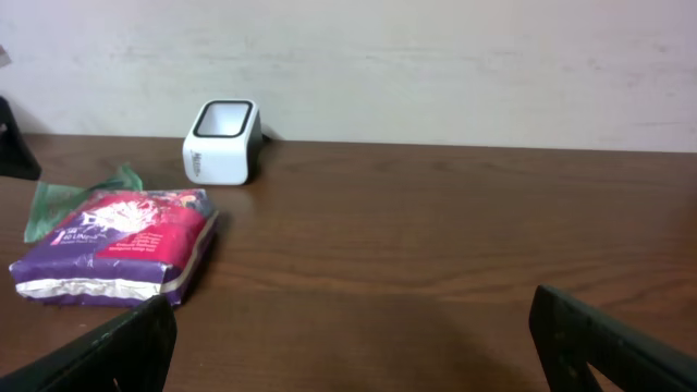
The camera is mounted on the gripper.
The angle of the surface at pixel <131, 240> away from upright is 80°.
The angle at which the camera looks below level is 32°.
